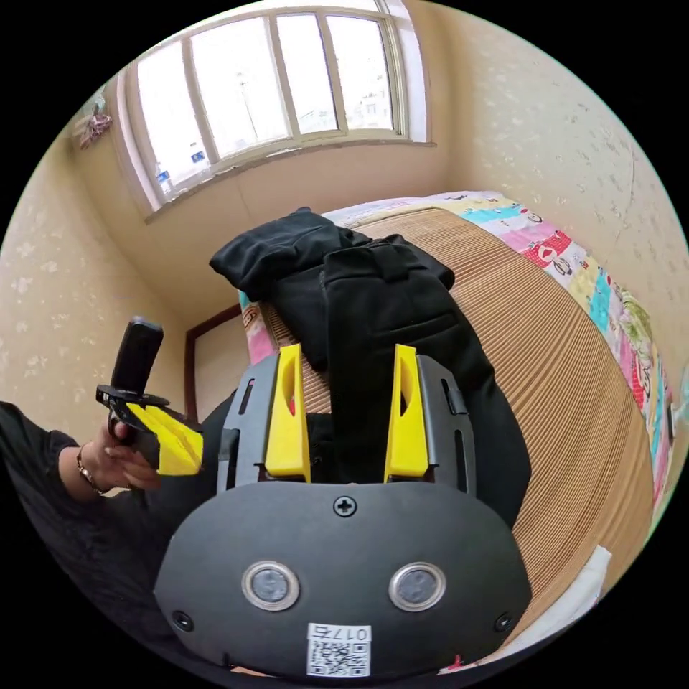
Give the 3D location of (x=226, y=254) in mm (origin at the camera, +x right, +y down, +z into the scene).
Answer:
(-289, -234, 403)

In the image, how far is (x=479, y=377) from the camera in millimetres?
212

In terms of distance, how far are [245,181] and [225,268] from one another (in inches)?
32.56

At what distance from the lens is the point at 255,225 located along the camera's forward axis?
0.96 meters

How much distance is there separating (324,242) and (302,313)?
18.9cm

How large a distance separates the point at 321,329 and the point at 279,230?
0.34 meters

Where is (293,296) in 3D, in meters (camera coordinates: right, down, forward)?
(-0.091, -0.096, 0.339)

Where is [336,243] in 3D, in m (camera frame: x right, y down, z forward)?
(-0.019, -0.233, 0.399)

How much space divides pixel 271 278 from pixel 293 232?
0.16 meters

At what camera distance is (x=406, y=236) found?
527 mm

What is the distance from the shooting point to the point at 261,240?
1.335 ft

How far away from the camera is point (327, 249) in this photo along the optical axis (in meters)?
0.39

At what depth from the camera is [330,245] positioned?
15.47 inches

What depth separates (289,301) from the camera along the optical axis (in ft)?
1.11

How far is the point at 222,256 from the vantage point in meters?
0.40

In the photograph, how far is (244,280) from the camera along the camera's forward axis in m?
0.37
